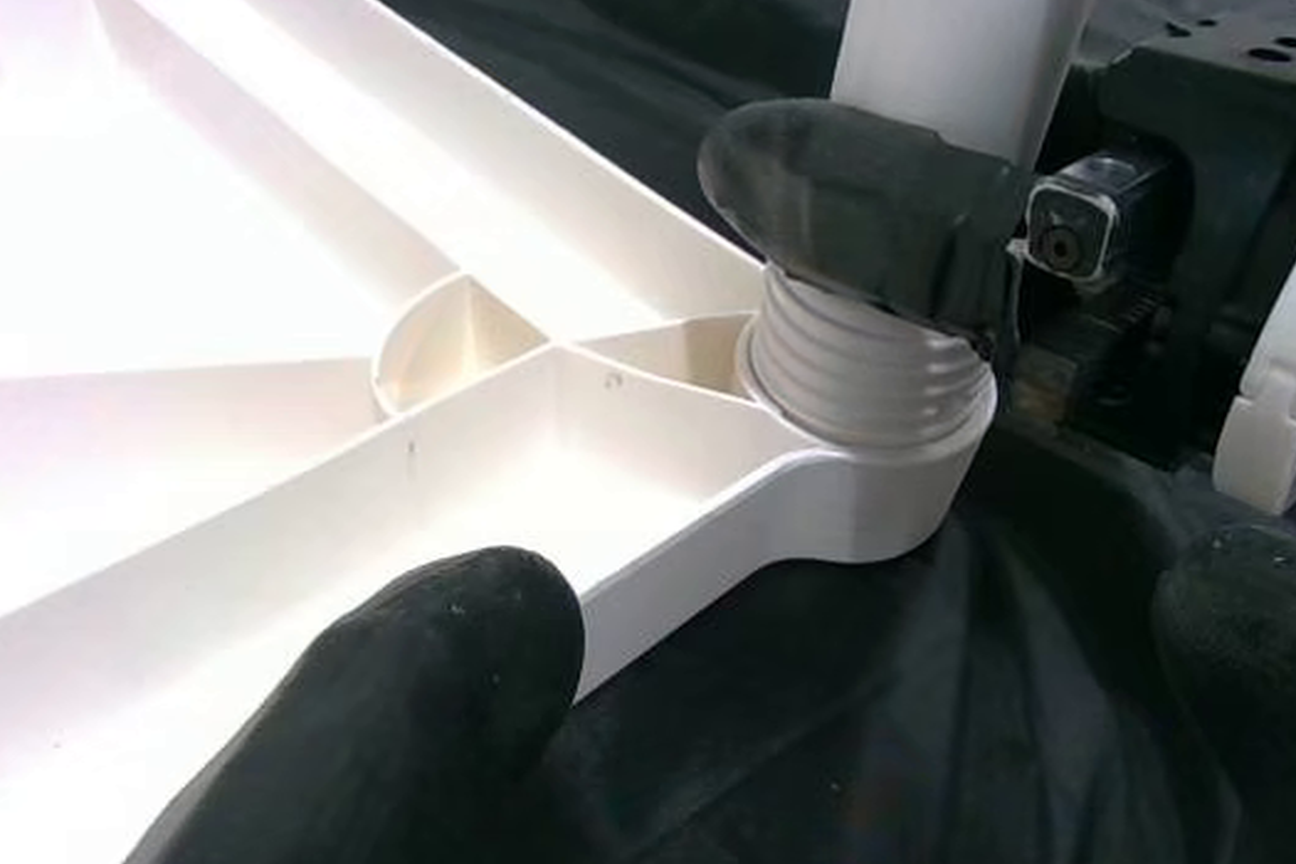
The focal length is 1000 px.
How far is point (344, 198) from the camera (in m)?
0.227
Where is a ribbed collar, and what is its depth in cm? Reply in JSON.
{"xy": [870, 383], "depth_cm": 18.1}
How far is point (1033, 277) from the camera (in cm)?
13.3
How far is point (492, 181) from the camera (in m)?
0.239
